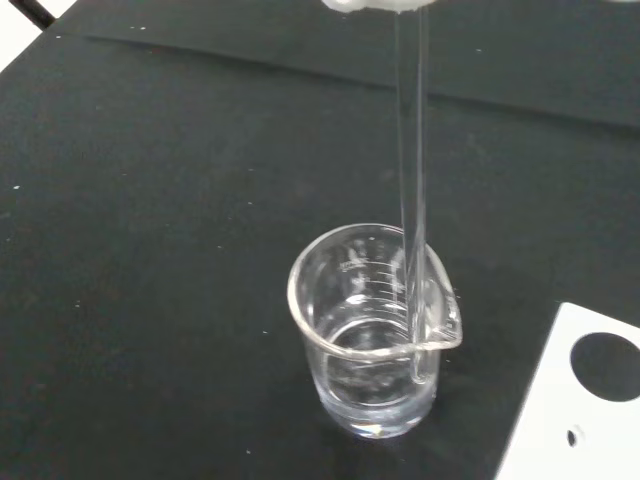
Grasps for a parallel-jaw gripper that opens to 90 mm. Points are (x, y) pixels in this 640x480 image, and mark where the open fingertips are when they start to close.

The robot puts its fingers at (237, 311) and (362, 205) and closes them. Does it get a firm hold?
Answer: No

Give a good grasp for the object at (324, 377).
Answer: [[275, 322], [472, 311]]

